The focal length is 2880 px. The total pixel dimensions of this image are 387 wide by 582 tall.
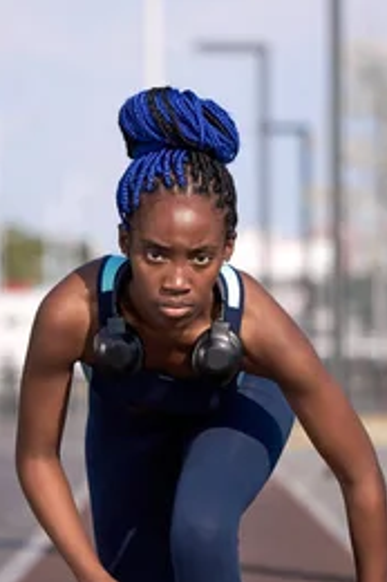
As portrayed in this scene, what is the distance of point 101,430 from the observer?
721 centimetres

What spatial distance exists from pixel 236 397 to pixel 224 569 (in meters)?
0.44

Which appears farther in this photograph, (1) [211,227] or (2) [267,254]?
(2) [267,254]

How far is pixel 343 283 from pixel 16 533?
1101 centimetres

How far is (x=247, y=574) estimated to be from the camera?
51.1 ft

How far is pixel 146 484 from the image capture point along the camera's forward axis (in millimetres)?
7236

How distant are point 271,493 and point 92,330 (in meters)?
18.9

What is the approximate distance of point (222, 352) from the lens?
21.7 ft

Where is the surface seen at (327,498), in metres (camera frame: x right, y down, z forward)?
(1.14, 1.76, 24.50)

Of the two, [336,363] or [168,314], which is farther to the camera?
[336,363]

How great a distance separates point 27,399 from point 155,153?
26.0 inches

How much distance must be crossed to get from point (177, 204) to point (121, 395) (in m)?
0.57

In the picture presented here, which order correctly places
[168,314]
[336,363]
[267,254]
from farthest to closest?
[267,254]
[336,363]
[168,314]

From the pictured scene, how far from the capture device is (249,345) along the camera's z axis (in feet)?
22.2

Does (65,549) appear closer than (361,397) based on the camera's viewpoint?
Yes

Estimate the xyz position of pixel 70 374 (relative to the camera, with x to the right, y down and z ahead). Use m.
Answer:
(-0.29, 0.20, 6.84)

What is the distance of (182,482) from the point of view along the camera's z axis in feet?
22.6

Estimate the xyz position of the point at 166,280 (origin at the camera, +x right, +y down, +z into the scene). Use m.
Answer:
(-0.06, -0.02, 6.62)

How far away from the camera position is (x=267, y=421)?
7.03 m

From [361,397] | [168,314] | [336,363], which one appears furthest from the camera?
[361,397]

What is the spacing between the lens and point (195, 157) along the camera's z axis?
22.2ft

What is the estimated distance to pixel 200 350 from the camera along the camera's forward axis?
6634 millimetres

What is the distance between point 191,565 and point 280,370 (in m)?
0.50
